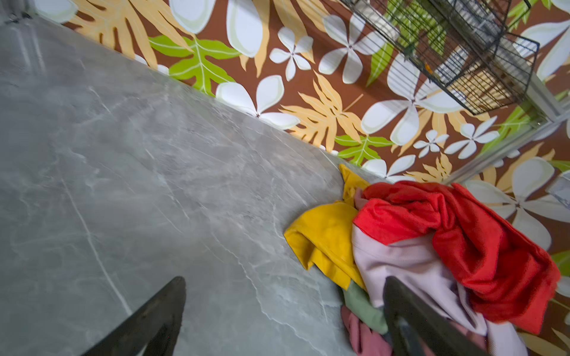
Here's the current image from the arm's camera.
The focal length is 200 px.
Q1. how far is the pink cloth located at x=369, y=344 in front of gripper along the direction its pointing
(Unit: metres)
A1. 0.077 m.

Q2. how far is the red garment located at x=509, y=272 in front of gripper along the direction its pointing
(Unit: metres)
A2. 0.101 m.

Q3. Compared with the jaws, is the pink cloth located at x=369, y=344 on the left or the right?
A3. Right.

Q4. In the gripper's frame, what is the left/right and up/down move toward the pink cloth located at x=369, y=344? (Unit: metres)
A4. Right by 0.112 m; down by 0.211 m.

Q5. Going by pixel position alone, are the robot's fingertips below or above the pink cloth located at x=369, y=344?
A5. Above.

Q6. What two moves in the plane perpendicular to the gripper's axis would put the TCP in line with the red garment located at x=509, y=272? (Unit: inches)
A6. Right by 10.7 in; down by 4.6 in.

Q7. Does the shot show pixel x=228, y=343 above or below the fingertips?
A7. Below.

